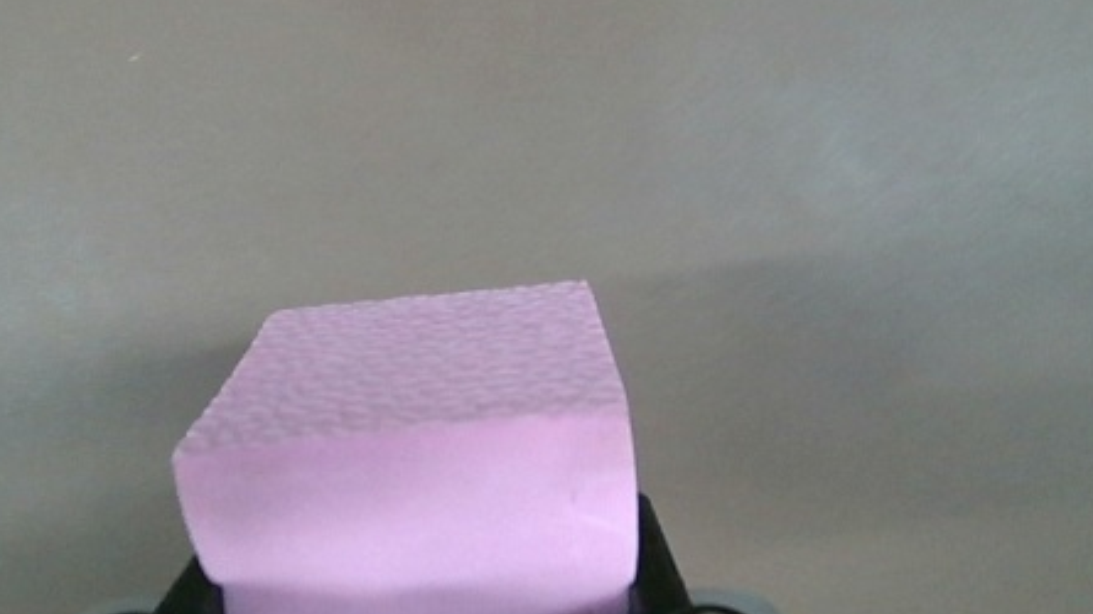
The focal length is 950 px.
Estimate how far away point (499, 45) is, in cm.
30.0
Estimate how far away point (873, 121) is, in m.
0.292
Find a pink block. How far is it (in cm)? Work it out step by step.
Location: (408, 470)
Endpoints: (203, 560), (636, 520)
Span in pixels = √((636 - 203)² + (560 - 520)²) = 435 px
Physical span ≈ 5.6 cm
Depth = focal length × physical span / span in pixels = 950 × 5.6 / 435 = 12.2 cm
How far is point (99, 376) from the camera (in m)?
0.298
